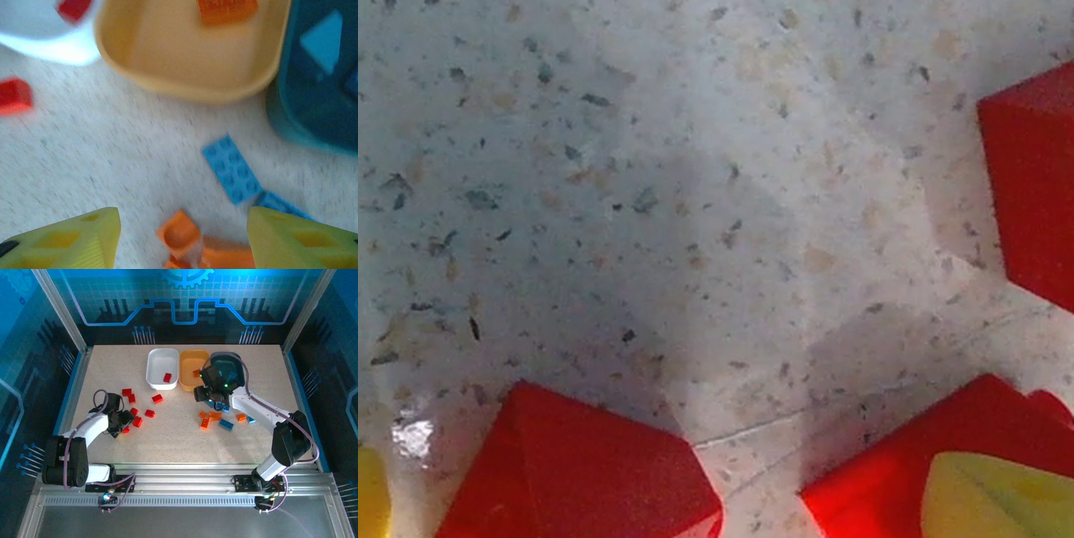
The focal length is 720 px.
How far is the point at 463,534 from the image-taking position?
0.298 ft

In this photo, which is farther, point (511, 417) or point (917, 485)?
point (917, 485)

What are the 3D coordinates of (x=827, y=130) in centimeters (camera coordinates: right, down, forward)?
(1.5, -1.9, 10.0)

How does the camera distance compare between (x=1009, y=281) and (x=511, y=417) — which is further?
(x=1009, y=281)

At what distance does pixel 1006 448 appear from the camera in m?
0.112

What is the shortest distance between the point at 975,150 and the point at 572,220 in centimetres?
6.1

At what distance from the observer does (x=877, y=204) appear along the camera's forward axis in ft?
0.351

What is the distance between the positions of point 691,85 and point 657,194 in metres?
0.015

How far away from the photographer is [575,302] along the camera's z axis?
0.096m

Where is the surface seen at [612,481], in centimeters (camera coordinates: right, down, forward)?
(-1.3, 2.6, 9.0)

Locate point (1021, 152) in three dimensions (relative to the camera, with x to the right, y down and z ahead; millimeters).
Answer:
(42, -16, 103)

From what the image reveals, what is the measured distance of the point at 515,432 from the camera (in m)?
0.090

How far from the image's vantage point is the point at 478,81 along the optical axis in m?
0.082

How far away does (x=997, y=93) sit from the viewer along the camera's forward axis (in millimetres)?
107

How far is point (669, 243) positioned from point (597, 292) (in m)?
0.012

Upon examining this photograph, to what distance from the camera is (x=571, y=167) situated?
90mm

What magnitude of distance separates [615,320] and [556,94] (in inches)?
1.25

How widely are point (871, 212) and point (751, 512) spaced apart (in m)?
0.052

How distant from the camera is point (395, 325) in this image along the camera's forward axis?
8.9 cm

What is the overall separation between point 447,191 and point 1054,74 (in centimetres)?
8.6
